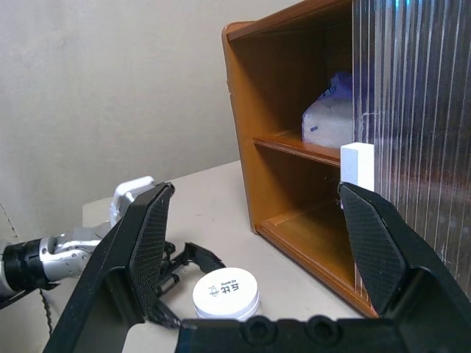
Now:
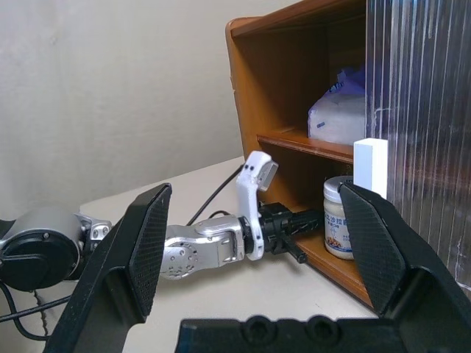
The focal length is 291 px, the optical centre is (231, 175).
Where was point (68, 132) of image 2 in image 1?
[75, 132]
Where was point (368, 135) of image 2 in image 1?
[356, 139]
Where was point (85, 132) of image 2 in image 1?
[91, 133]
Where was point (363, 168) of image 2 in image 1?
[350, 173]
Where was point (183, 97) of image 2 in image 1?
[188, 99]
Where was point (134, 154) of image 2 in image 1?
[138, 156]
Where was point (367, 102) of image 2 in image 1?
[354, 107]
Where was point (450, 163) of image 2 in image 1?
[432, 168]
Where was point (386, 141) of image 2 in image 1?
[373, 145]
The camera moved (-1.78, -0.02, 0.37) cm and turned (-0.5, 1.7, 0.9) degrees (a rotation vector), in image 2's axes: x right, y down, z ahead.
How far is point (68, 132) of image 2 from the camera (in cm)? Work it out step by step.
In image 1: (75, 132)
Lens distortion: small
Without the rotation = (75, 132) rotated by (0.5, -1.7, -0.9) degrees = (63, 131)
Shift in x = 63 - 68 = -5 px, too small to triangulate
Depth by eye ≈ 80.9 cm
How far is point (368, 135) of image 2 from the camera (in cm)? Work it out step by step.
In image 1: (356, 139)
Lens distortion: small
Without the rotation = (356, 139) rotated by (0.5, -1.7, -0.9) degrees = (345, 135)
Shift in x = 345 - 368 = -23 px
Pixels from centre = 345 - 231 = 114 px
Depth = (focal length × move right - pixels from centre × move ahead) / shift = (291 × (-1.78) - 114 × 0.37) / (-23) = (-517.98 - 42.18) / (-23) = -560.16 / (-23) = 24.4 cm
